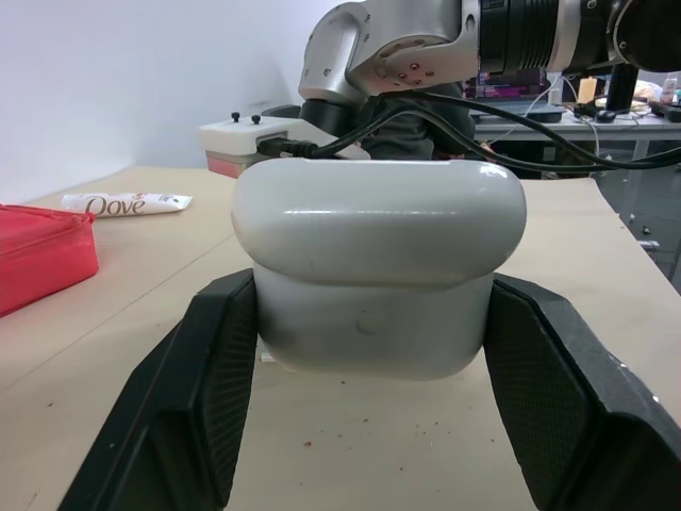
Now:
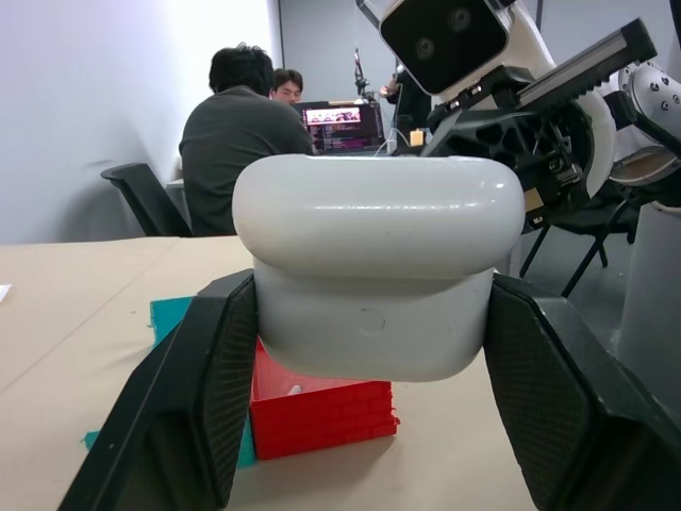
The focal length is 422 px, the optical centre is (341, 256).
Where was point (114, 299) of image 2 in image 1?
hidden
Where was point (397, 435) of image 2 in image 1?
hidden
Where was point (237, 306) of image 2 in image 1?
on the gripper
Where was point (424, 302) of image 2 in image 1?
moved
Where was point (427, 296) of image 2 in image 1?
moved
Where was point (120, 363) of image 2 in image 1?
hidden
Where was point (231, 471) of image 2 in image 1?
on the gripper
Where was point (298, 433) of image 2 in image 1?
hidden
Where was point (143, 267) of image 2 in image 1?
hidden
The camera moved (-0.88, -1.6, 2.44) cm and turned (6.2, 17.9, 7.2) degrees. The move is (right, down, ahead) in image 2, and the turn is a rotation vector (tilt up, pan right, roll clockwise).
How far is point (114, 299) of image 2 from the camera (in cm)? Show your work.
In image 1: hidden, so can't triangulate
Estimated depth ≈ 54.2 cm
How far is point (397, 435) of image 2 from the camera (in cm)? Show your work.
In image 1: hidden, so can't triangulate
Estimated depth ≈ 30.3 cm
